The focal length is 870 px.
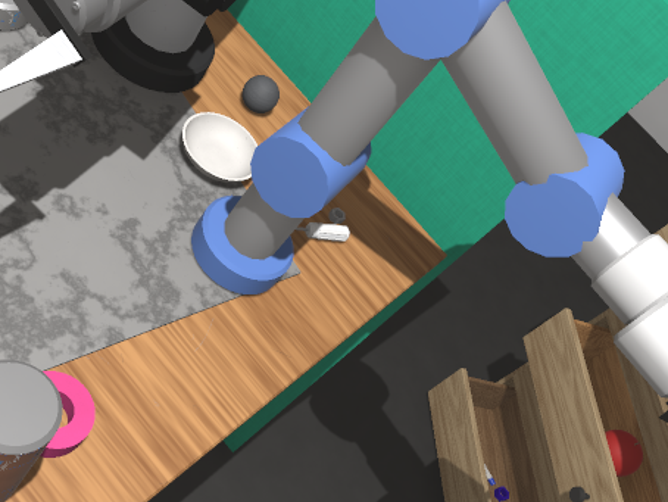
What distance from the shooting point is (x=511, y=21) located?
63.8 centimetres

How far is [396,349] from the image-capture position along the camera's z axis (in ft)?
6.068

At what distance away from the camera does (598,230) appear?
2.323ft

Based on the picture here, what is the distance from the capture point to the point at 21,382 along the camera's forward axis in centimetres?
54.3

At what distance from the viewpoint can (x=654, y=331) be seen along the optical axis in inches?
26.51

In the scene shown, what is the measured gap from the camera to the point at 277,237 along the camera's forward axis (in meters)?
0.805

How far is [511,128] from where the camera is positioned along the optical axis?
26.60 inches

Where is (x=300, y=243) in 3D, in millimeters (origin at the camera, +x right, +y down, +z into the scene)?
(-36, -8, 928)

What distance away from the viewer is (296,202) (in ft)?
2.430

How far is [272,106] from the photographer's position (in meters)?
0.991
